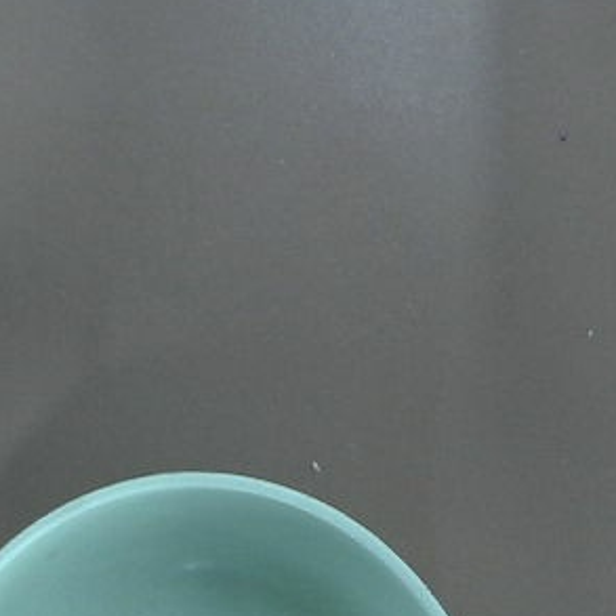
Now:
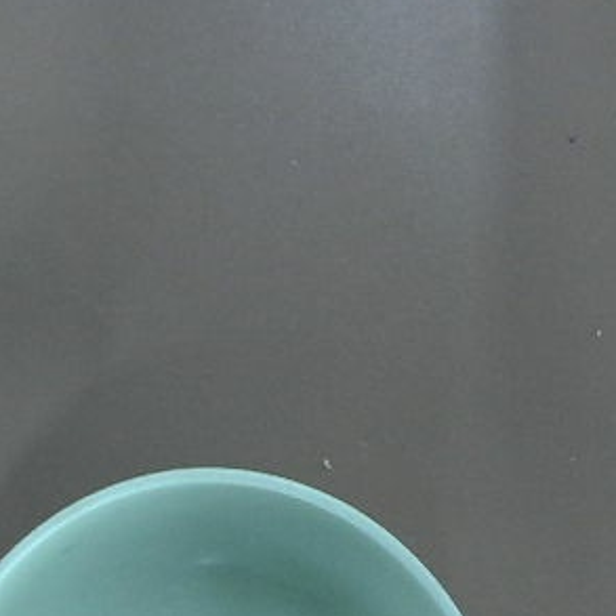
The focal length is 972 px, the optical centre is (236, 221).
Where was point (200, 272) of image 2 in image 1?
[188, 272]
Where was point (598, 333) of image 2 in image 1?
[588, 333]
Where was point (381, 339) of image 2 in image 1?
[370, 340]
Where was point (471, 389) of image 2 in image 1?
[461, 390]
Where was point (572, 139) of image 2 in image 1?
[563, 137]
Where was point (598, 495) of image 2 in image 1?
[588, 496]
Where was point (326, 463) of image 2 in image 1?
[315, 465]
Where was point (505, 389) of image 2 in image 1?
[495, 390]
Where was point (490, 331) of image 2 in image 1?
[480, 331]
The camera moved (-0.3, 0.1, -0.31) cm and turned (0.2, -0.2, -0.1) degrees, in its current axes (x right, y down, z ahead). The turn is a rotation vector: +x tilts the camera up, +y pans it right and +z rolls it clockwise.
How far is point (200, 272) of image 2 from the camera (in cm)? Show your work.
Match in image 1: (188, 272)
Lens distortion: small
Corrected for the turn = (188, 272) rotated by (-0.2, 0.2, 0.1) degrees = (191, 275)
Disparity in x = 191 − 200 = -9 px, too small to triangulate
Depth by eye ≈ 29.9 cm
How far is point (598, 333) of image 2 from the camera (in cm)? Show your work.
Match in image 1: (588, 333)
Lens distortion: small
Corrected for the turn = (588, 333) rotated by (-0.2, 0.2, 0.1) degrees = (592, 337)
Disparity in x = 592 − 598 = -6 px, too small to triangulate
Depth by eye ≈ 28.9 cm
